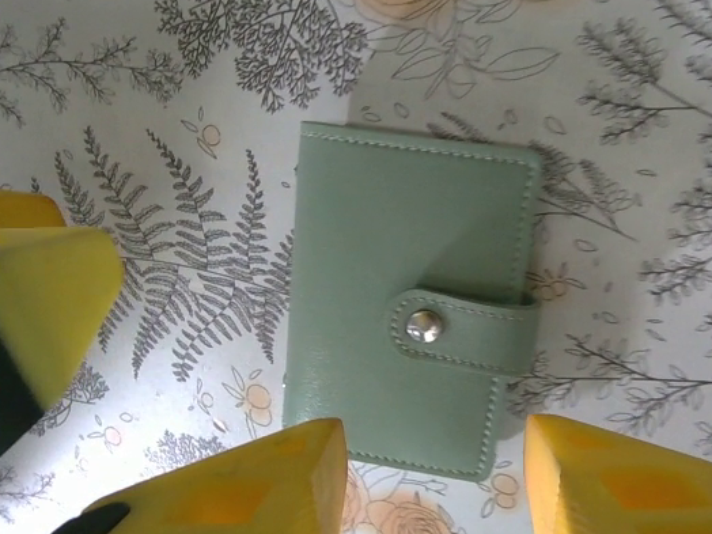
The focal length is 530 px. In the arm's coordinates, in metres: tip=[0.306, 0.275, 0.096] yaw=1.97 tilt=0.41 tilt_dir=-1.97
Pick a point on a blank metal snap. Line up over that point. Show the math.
Blank metal snap: at (423, 326)
Where the gripper would land: (494, 336)
Offset right in the picture: about -0.020 m
Offset up in the picture: about 0.002 m
Picture right, in the arm's axes = (cos(yaw), sin(yaw)) = (cos(1.97), sin(1.97)) = (-0.389, 0.921)
Picture up, in the arm's axes = (-sin(yaw), cos(yaw)) = (-0.921, -0.389)
Move = offset right * picture right + offset up * picture up = -0.020 * (-0.389, 0.921) + 0.002 * (-0.921, -0.389) = (0.006, -0.019) m
New position = tip + move = (0.306, 0.275) + (0.006, -0.019) = (0.312, 0.256) m
Length of the move = sqrt(0.006^2 + (-0.019)^2) = 0.01992 m
Lined up before moving (within 0.02 m)? 0.01992 < 0.02, so yes
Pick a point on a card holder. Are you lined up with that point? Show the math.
Card holder: at (385, 254)
Where the gripper would land: (494, 336)
Offset right in the picture: about -0.032 m
Offset up in the picture: about 0.021 m
Picture right, in the arm's axes = (cos(yaw), sin(yaw)) = (cos(1.97), sin(1.97)) = (-0.389, 0.921)
Picture up, in the arm's axes = (-sin(yaw), cos(yaw)) = (-0.921, -0.389)
Move = offset right * picture right + offset up * picture up = -0.032 * (-0.389, 0.921) + 0.021 * (-0.921, -0.389) = (-0.007, -0.038) m
New position = tip + move = (0.306, 0.275) + (-0.007, -0.038) = (0.299, 0.237) m
Length of the move = sqrt((-0.007)^2 + (-0.038)^2) = 0.039 m
Lined up (within 0.02 m)? 0.039 >= 0.02, so no
